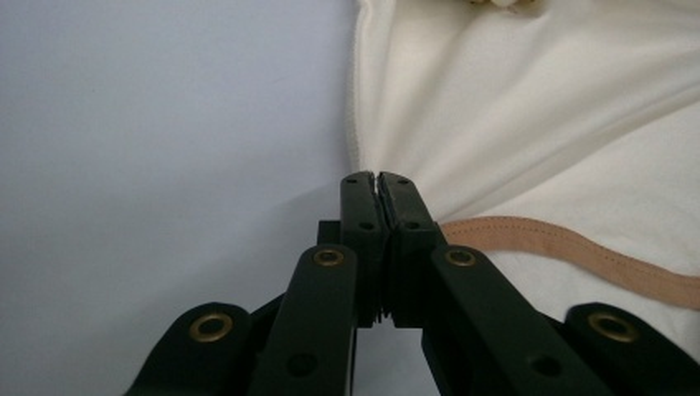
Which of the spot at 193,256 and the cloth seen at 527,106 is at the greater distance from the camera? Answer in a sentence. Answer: I'd go with the cloth seen at 527,106.
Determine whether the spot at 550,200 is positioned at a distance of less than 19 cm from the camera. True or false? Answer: true
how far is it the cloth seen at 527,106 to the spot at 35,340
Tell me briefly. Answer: Roughly 18 cm.
